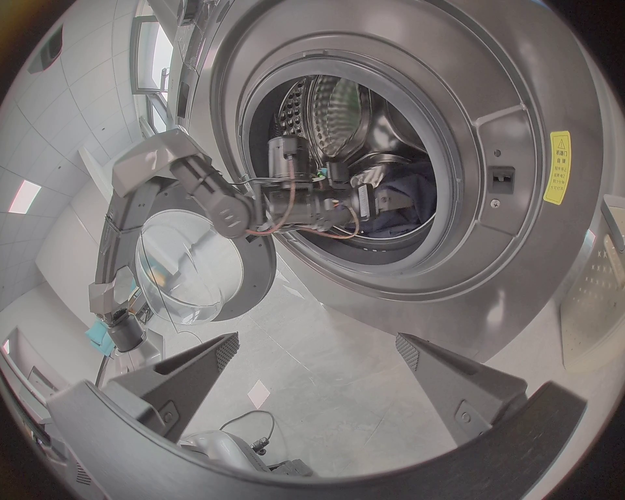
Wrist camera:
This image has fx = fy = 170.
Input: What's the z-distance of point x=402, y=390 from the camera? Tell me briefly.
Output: Point x=402, y=390 lies at roughly 32.6 centimetres from the camera.
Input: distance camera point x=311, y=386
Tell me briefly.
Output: The camera is separated from point x=311, y=386 by 44.8 centimetres.
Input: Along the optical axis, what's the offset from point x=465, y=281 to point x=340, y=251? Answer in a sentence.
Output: The depth gap between point x=465, y=281 and the farther point x=340, y=251 is 18.5 centimetres.
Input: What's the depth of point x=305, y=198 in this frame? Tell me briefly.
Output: The depth at point x=305, y=198 is 21.7 centimetres.
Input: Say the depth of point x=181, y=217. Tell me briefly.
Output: Point x=181, y=217 sits 30.8 centimetres from the camera.
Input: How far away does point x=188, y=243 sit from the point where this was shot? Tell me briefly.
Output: In camera coordinates, point x=188, y=243 has a depth of 32.8 centimetres.
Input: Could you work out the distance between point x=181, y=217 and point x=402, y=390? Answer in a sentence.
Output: A string stretched from point x=181, y=217 to point x=402, y=390 would measure 68.0 centimetres.
